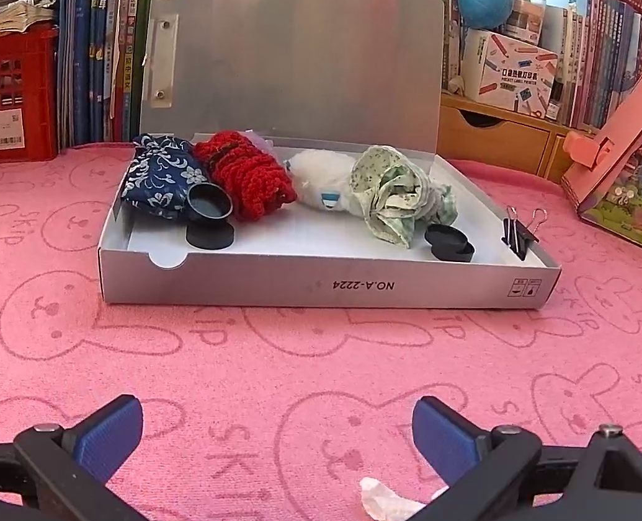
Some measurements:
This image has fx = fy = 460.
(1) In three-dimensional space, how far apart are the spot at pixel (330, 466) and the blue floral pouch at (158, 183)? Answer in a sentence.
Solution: From the spot at pixel (330, 466) to the blue floral pouch at (158, 183) it is 22.1 centimetres.
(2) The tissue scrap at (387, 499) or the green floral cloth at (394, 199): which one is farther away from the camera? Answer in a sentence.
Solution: Depth comparison of the tissue scrap at (387, 499) and the green floral cloth at (394, 199): the farther is the green floral cloth.
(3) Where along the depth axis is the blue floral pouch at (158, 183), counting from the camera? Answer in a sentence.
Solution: The depth of the blue floral pouch at (158, 183) is 30.4 centimetres.
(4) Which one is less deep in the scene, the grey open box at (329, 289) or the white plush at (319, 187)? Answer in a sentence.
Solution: The grey open box at (329, 289) and the white plush at (319, 187) differ in depth, and the closer of them is the grey open box.
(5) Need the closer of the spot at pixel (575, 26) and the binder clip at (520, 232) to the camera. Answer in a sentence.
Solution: From the camera's viewpoint, the closer of the spot at pixel (575, 26) and the binder clip at (520, 232) is the binder clip at (520, 232).
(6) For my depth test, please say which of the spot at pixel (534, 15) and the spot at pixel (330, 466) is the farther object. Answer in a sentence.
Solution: Of the spot at pixel (534, 15) and the spot at pixel (330, 466), the one sitting further away is the spot at pixel (534, 15).
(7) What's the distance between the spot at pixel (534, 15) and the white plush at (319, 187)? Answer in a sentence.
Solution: The 3D distance between the spot at pixel (534, 15) and the white plush at (319, 187) comes to 41.1 centimetres.
